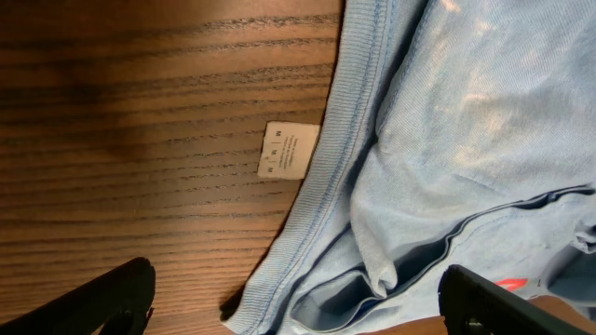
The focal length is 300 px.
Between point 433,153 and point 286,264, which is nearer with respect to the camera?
point 433,153

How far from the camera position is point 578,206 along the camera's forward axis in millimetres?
193

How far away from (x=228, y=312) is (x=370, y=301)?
85 millimetres

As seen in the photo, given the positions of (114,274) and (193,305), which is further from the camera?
(193,305)

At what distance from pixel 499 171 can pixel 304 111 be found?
113 millimetres

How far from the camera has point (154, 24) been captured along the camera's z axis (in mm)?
95

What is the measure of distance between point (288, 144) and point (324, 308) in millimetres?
113

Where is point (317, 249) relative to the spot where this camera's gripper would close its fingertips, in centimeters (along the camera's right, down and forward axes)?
(1.1, 1.1, 7.2)

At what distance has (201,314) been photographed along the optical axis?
17.0cm

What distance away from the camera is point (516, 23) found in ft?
0.401

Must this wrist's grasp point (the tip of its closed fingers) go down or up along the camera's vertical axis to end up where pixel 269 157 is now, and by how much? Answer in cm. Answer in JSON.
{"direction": "up", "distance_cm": 3.8}

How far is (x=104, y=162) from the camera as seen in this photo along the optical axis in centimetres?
11.2

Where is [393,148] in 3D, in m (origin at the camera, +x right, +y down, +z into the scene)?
(0.041, -0.009, 0.133)

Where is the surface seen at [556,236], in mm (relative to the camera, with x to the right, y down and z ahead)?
(182, 48, 211)

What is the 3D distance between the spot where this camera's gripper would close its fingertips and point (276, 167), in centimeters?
5.4

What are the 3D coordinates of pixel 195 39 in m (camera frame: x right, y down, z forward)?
(-0.035, -0.043, 0.100)

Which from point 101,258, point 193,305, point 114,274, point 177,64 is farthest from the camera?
point 193,305

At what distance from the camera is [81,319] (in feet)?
0.212

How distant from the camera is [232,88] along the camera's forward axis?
0.113 metres

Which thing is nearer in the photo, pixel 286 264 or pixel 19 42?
pixel 19 42

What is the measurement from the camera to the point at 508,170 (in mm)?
162

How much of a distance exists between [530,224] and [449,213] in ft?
0.235

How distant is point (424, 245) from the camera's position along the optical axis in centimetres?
18.1

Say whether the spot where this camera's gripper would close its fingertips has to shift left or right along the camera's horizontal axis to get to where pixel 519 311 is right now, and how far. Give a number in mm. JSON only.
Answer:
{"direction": "right", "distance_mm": 48}

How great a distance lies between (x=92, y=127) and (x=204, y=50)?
0.047m

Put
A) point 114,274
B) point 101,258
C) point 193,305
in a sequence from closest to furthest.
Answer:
point 114,274, point 101,258, point 193,305

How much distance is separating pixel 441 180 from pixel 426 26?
0.075m
